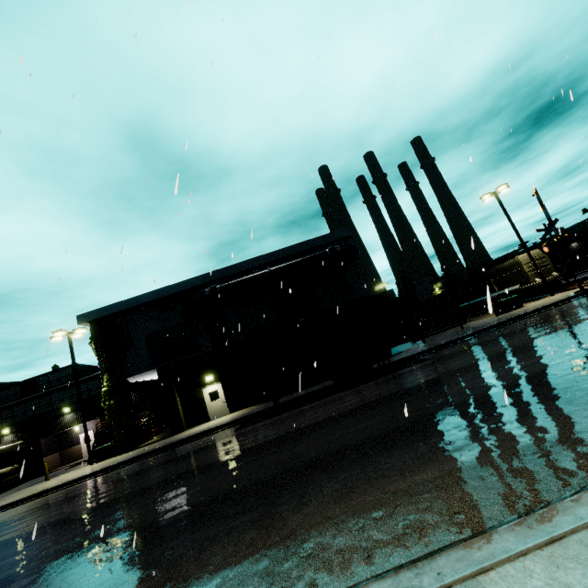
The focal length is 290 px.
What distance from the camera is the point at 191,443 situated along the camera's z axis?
16156 mm

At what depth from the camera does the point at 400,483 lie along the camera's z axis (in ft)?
14.7

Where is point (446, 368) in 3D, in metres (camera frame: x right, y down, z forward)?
(6.06, 2.97, 11.65)

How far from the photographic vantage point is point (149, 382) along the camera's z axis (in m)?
30.9

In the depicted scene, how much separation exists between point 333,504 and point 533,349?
30.0 feet

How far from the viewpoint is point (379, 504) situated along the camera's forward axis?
412cm

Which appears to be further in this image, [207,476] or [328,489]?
[207,476]

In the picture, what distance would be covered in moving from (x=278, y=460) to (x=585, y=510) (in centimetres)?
647

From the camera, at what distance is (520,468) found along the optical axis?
151 inches

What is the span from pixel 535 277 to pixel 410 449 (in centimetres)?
2817

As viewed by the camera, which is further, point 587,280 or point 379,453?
point 587,280

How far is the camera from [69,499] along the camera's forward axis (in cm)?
1266

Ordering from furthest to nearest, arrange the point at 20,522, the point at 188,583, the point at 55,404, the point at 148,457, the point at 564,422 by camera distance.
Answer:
the point at 55,404
the point at 148,457
the point at 20,522
the point at 564,422
the point at 188,583

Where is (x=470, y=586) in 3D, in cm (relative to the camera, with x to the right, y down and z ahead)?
(132, 218, 219)

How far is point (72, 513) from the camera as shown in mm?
10031

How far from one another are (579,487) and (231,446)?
1085cm

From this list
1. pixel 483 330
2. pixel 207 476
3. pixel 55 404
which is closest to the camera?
pixel 207 476

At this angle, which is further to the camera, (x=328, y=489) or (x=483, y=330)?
(x=483, y=330)

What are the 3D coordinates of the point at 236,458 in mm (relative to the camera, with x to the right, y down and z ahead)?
(-1837, 5276, 9406)

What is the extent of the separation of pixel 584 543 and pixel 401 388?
922cm

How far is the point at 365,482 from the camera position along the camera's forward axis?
193 inches

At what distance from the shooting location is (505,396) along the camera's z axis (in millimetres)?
3070

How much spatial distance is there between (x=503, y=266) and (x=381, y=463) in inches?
1183
